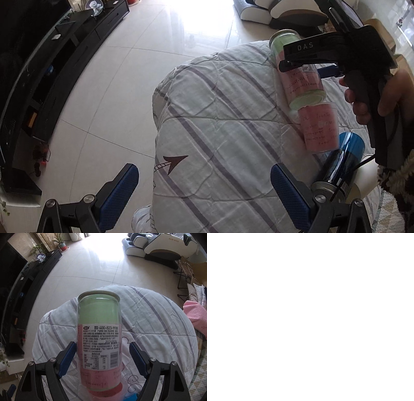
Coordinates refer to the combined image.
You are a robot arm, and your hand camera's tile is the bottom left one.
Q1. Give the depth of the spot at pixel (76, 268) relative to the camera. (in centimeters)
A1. The depth is 108.9 cm.

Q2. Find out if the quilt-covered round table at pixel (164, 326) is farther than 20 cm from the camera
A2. no

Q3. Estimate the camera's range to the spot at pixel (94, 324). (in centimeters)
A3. That's 9.2 cm.

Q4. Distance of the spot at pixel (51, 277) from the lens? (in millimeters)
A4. Close to 1100 mm.

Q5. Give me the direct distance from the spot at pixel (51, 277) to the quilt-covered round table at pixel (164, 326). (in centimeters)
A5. Straight line: 156.5 cm.

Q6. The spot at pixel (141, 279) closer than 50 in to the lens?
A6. yes

